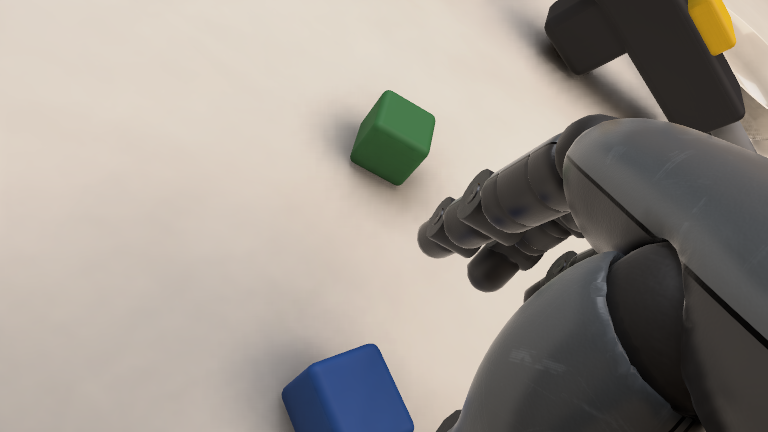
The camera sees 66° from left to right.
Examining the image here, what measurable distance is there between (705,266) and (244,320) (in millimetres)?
201

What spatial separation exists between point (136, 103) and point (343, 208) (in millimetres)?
110

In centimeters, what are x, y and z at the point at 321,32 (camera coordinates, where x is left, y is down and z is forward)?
(4.0, -11.7, 37.4)

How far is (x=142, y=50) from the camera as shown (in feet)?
0.964

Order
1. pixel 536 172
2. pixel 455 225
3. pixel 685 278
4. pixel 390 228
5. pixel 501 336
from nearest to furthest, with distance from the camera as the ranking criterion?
pixel 685 278 < pixel 501 336 < pixel 536 172 < pixel 455 225 < pixel 390 228

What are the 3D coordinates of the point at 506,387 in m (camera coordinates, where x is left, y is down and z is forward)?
(-0.019, 0.026, 0.091)

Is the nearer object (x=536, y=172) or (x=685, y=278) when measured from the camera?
(x=685, y=278)

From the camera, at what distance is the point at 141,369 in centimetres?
21.4

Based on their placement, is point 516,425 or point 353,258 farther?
point 353,258

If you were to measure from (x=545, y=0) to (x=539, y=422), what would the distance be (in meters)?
0.567

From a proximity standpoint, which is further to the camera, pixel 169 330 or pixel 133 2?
pixel 133 2

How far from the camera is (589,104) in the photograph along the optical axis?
50.7 centimetres

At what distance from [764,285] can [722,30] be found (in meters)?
0.466

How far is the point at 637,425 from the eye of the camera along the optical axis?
3.14 inches

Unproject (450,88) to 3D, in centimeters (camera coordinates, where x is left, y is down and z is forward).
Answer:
(-4.7, -8.9, 41.3)

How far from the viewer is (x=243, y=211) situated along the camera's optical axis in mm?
273

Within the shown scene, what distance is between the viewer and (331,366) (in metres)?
0.215

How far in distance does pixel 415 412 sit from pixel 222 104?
0.584 ft

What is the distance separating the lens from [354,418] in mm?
209

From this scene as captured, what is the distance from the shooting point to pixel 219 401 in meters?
0.222

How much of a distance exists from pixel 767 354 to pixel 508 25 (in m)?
0.490

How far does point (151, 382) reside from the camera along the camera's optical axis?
214 millimetres

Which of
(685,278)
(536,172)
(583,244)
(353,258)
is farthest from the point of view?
(583,244)
